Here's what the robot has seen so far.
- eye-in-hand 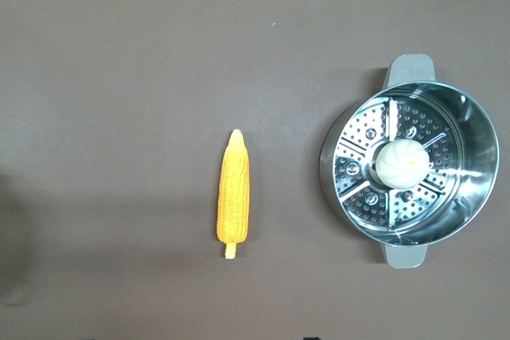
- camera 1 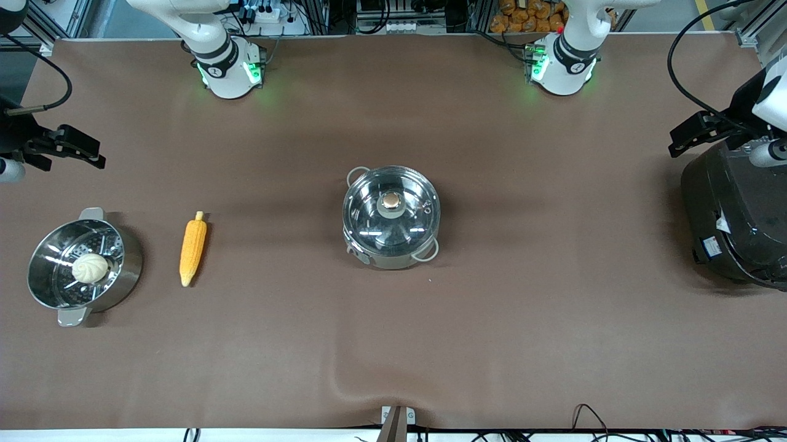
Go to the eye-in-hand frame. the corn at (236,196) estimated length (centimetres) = 21
